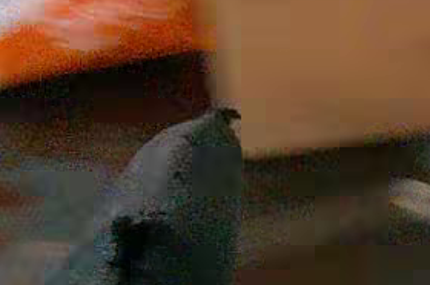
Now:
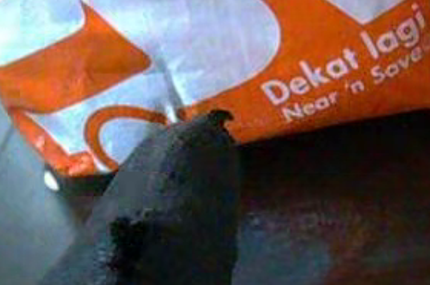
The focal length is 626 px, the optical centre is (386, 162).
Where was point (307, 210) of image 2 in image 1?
[88, 125]
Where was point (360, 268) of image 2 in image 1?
hidden
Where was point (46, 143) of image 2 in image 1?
out of view
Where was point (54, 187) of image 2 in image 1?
out of view
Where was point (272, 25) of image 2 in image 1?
out of view
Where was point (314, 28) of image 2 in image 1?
out of view
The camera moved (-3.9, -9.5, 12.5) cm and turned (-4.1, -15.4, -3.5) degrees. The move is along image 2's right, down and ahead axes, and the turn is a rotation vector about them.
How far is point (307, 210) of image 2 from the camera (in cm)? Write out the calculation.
Match in image 1: (88, 125)
Lens distortion: small
Without the rotation = (88, 125) rotated by (4.1, 15.4, 3.5) degrees = (277, 73)
Parallax in y = 73 - 210 = -137 px
Pixels from centre = 73 - 162 = -89 px
Depth = (focal length · move down - pixels from centre · move ahead) / parallax = (626 · (-9.5) - (-89) · 12.5) / (-137) = (-5947 - (-1112.5)) / (-137) = -4834.5 / (-137) = 35.3 cm
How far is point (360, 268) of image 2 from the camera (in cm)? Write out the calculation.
Match in image 1: hidden, so can't triangulate
Estimated depth ≈ 32.2 cm
